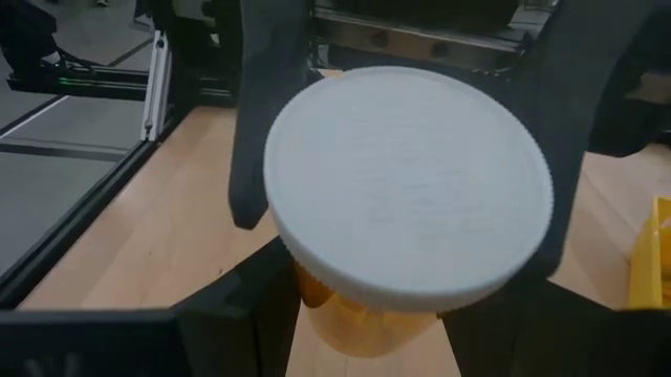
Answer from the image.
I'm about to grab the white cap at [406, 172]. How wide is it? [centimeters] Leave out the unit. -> 4.4
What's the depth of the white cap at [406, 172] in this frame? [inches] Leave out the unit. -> 2.0
